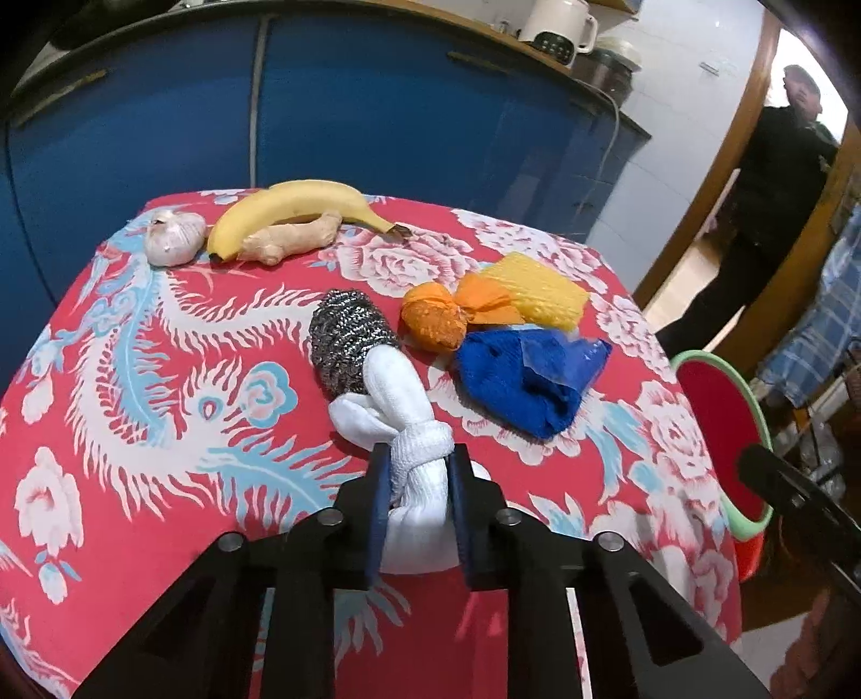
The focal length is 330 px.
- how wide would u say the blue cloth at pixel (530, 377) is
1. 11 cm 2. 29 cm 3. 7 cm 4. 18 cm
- 3. 7 cm
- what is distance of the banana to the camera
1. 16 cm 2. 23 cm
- 2. 23 cm
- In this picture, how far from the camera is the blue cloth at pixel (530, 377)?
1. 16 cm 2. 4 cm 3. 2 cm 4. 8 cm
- 1. 16 cm
